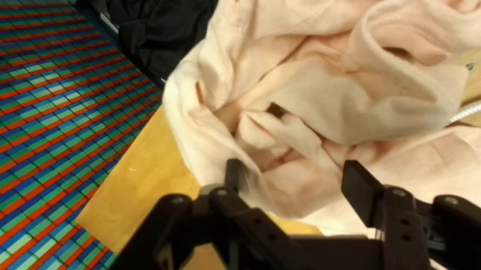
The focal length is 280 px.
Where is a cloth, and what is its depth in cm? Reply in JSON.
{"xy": [316, 84], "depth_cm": 16.3}
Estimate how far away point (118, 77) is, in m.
0.985
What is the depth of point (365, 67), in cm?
15.5
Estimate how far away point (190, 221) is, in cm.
11.1
